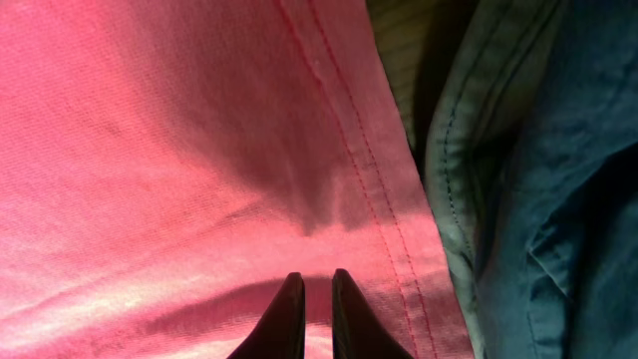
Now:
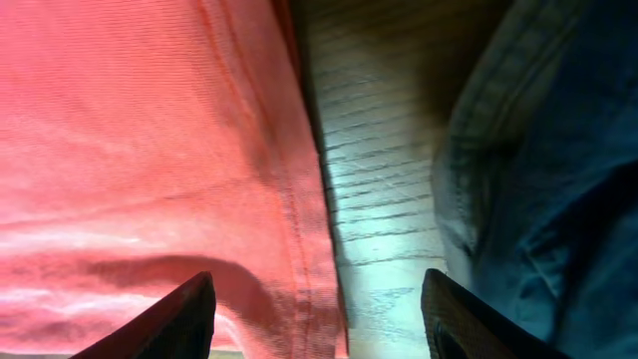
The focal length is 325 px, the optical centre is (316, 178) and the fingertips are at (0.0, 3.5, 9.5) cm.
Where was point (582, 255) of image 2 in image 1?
[587, 249]
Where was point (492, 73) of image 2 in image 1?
[472, 69]
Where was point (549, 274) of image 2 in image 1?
[555, 272]
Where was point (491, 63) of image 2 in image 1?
[469, 59]
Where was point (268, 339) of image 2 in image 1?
out of view
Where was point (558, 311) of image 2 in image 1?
[569, 309]
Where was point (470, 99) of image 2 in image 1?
[452, 100]
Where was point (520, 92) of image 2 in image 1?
[504, 87]
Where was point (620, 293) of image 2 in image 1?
[629, 283]
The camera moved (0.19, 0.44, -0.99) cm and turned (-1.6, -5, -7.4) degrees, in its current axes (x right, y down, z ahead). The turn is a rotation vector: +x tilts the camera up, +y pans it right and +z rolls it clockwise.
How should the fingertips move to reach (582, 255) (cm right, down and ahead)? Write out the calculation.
Match in image 1: (587, 249)
Lens distortion: small
Without the rotation = (587, 249) rotated by (1.6, 5, 7.4) degrees = (624, 284)
Parallax in x = 624 - 582 = 42 px
Pixels from centre = 624 - 316 = 308 px
Depth = (focal length * move right - pixels from centre * move ahead) / parallax = (325 * 0.19 - 308 * (-0.99)) / 42 = (61.75 - (-304.92)) / 42 = 366.67 / 42 = 8.7 cm
Right of the camera = (x - centre x) * depth / focal length = (582 - 316) * 8.7 / 325 = 7.1 cm
Down from the camera = (y - centre y) * depth / focal length = (255 - 178) * 8.7 / 325 = 2.1 cm
Offset = (right, down, depth) - fingertips = (7.1, 2.1, 8.7) - (0.0, 3.5, 9.5) = (7.1, -1.4, -0.8) cm
Would closing now pinch that exact spot? no
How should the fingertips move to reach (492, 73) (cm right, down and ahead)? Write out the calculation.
Match in image 1: (472, 69)
Lens distortion: small
Without the rotation = (472, 69) rotated by (1.6, 5, 7.4) degrees = (525, 77)
Parallax in x = 525 - 492 = 33 px
Pixels from centre = 525 - 316 = 209 px
Depth = (focal length * move right - pixels from centre * move ahead) / parallax = (325 * 0.19 - 209 * (-0.99)) / 33 = (61.75 - (-206.91)) / 33 = 268.66 / 33 = 8.1 cm
Right of the camera = (x - centre x) * depth / focal length = (492 - 316) * 8.1 / 325 = 4.4 cm
Down from the camera = (y - centre y) * depth / focal length = (73 - 178) * 8.1 / 325 = -2.6 cm
Offset = (right, down, depth) - fingertips = (4.4, -2.6, 8.1) - (0.0, 3.5, 9.5) = (4.4, -6.1, -1.4) cm
Would closing now pinch that exact spot? no
